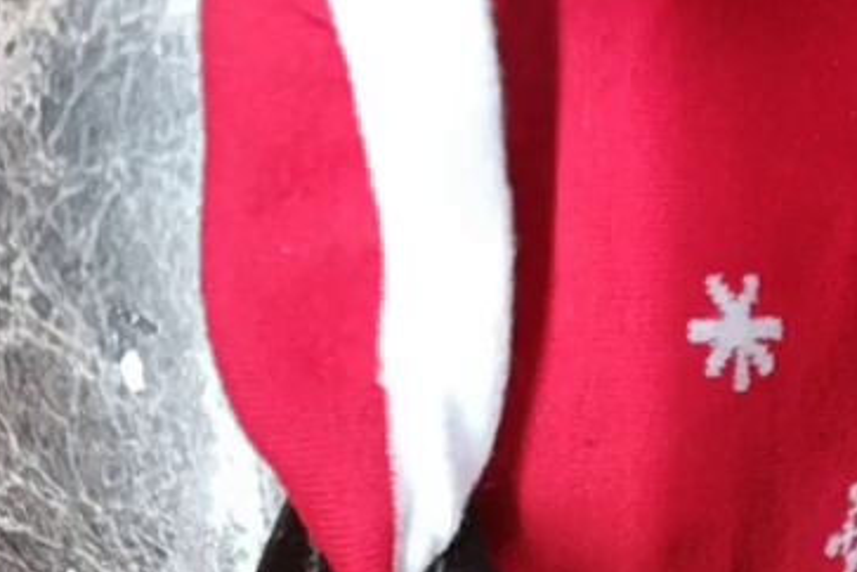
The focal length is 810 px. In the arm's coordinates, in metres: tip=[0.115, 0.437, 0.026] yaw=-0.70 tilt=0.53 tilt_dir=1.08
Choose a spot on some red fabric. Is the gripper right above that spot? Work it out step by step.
Red fabric: at (796, 124)
Where the gripper would land: (372, 533)
Gap right in the image ~ 0.045 m
Gap up in the image ~ 0.043 m
Image right, in the arm's axes = (cos(yaw), sin(yaw)) = (cos(-0.70), sin(-0.70)) = (0.765, -0.644)
Image up, in the arm's axes = (-sin(yaw), cos(yaw)) = (0.644, 0.765)
Move = gap right * image right + gap up * image up = 0.045 * (0.765, -0.644) + 0.043 * (0.644, 0.765) = (0.062, 0.004) m
Goal = tip + move = (0.115, 0.437) + (0.062, 0.004) = (0.177, 0.441) m
Distance to move = sqrt(0.062**2 + 0.004**2) = 0.062 m
Lined up (within 0.02 m)? 0.062 >= 0.02, so no
